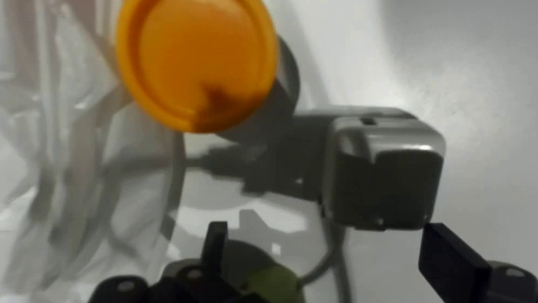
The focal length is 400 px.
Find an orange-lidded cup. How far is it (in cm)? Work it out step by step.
Pixel: (198, 57)
Edge pixels: (116, 59), (277, 59)
Size in pixels = 277 − 116 = 161 px
Real size ≈ 5.0 cm
Distance from the camera = focal length × real size ÷ size in pixels = 400 × 5.0 ÷ 161 = 12.4 cm
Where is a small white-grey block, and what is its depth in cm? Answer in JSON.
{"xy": [383, 171], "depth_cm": 14.5}
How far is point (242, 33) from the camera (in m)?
0.12
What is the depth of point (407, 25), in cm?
16.9
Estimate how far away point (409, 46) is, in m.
0.17
